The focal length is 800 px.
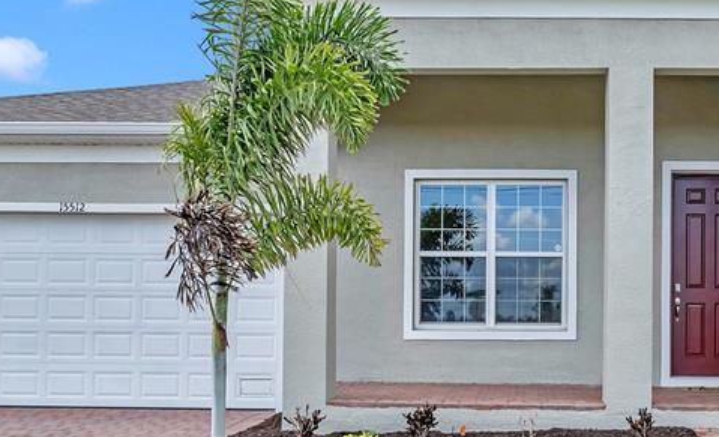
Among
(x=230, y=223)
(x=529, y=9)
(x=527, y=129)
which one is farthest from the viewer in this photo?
(x=527, y=129)

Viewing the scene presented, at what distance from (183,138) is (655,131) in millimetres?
5840

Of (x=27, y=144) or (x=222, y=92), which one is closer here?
(x=222, y=92)

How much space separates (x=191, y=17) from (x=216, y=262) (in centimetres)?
152

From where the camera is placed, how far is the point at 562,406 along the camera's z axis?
743 cm

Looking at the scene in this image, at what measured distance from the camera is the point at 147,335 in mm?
10306

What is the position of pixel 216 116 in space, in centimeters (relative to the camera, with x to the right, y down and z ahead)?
(-83, -61, 517)

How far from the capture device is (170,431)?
343 inches

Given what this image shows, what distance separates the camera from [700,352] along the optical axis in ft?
28.5

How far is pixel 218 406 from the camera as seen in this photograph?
5.19 metres

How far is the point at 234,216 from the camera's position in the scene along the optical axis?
4952mm

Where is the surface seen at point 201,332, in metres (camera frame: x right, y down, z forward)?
(-1.83, 1.39, 10.13)

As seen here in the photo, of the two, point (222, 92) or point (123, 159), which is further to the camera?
point (123, 159)

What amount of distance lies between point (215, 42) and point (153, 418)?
222 inches

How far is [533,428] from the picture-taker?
7392 millimetres

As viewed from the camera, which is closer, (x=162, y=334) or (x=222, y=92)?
(x=222, y=92)

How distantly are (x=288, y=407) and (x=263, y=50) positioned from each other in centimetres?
388

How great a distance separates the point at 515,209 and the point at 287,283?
3.02m

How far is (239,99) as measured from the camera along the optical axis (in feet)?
16.9

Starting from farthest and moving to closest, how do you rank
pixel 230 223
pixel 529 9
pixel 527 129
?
pixel 527 129
pixel 529 9
pixel 230 223

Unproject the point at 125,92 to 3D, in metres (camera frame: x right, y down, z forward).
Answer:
(-3.38, -1.85, 13.00)

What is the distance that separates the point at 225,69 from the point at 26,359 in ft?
22.1

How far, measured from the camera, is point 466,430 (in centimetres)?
745
